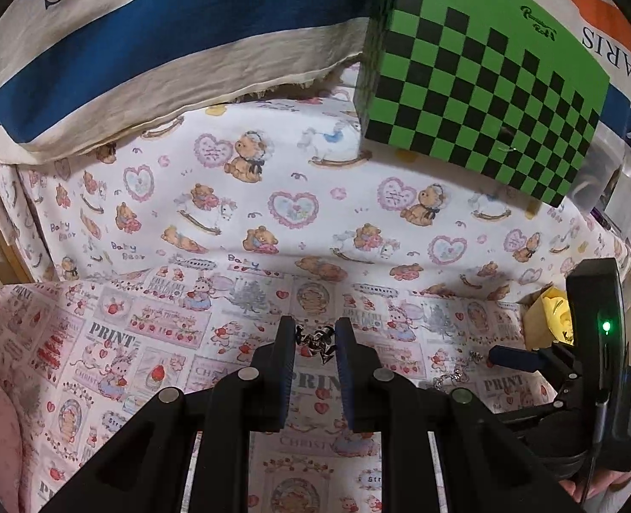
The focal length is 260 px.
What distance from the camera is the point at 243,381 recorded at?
0.07m

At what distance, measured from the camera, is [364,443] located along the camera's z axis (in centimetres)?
13.3

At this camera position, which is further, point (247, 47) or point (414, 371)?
point (414, 371)

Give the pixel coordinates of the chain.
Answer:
[454, 373]

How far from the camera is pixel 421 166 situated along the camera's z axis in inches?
6.28

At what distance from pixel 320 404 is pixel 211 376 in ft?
0.25

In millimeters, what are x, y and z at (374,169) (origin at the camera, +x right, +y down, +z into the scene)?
(39, -58, 164)

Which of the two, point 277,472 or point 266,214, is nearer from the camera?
point 277,472

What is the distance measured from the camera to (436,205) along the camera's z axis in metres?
0.18

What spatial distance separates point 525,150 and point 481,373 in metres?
0.18

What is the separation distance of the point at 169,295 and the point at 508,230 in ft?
0.99

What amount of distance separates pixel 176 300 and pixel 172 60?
0.604 feet

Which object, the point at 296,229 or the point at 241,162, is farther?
the point at 296,229

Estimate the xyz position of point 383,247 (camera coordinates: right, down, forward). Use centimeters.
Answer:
(5.5, -0.7, 20.5)

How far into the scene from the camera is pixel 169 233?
0.692ft

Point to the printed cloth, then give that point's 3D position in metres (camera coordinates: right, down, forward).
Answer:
[151, 347], at (-0.123, 0.069, 0.161)

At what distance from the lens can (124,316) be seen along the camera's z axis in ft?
0.57

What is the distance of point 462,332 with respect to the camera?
0.21 meters

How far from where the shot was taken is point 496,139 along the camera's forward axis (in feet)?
0.39
